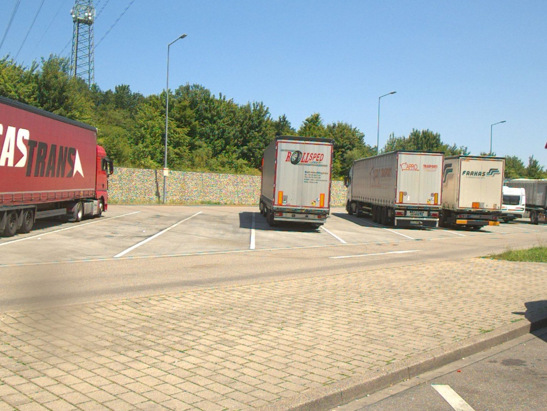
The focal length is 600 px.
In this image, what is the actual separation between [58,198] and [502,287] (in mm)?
17456

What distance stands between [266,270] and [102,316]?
5958 mm

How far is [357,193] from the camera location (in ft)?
142

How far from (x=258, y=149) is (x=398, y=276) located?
1998 inches

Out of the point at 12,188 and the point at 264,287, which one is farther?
the point at 12,188

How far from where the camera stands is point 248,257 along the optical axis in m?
15.9

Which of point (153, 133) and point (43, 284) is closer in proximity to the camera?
point (43, 284)

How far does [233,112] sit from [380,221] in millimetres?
27281

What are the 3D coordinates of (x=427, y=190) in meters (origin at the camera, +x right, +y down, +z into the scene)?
(8.23, -0.76, 32.24)

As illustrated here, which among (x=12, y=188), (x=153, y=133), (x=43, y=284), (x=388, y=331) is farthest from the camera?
(x=153, y=133)

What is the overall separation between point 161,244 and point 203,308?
11480 mm

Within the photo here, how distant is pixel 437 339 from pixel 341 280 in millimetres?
3956

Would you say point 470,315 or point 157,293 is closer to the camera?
point 470,315

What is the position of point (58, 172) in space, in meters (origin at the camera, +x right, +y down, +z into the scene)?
(-8.10, -1.19, 22.64)

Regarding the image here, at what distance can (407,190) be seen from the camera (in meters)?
32.2

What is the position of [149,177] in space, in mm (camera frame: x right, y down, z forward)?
(-9852, -2128, 47667)

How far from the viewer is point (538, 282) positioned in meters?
11.1

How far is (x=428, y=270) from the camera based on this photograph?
40.6 ft

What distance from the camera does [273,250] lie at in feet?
60.9

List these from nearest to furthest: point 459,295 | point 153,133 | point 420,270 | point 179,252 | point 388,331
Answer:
point 388,331, point 459,295, point 420,270, point 179,252, point 153,133

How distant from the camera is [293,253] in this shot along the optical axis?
17433mm

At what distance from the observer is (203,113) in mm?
56389

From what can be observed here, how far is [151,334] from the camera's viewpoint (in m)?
6.22
